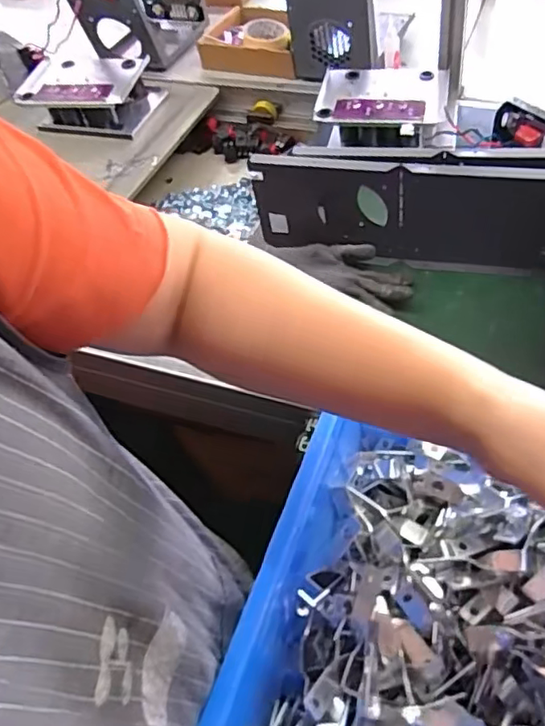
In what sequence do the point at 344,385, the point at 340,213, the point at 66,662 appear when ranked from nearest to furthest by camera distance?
the point at 66,662 → the point at 344,385 → the point at 340,213

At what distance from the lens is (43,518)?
252mm

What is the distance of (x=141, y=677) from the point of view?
320 mm

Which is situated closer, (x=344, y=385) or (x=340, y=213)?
(x=344, y=385)

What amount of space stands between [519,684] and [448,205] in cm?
47.9

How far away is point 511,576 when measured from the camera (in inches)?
17.30

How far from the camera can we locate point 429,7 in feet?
4.210

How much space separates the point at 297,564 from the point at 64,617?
246 mm

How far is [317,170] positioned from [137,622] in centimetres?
50.9

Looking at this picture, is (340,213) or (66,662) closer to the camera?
(66,662)

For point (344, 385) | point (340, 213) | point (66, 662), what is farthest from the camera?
point (340, 213)

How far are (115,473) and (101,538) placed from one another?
40 mm

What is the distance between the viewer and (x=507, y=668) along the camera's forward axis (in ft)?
1.400

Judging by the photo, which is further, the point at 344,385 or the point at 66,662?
the point at 344,385

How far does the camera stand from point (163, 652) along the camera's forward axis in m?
0.335

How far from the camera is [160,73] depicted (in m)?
1.134

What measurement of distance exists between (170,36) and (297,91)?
37.6 cm

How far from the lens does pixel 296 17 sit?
965mm

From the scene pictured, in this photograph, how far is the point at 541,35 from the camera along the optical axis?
1.136 meters

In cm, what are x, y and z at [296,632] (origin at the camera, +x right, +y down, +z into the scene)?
(2.3, 19.3, 47.1)

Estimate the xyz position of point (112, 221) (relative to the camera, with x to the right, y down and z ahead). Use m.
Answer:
(-0.077, -0.074, 0.298)

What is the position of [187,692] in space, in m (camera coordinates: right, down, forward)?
(-0.043, 0.178, 0.365)

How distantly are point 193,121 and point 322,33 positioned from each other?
0.946ft
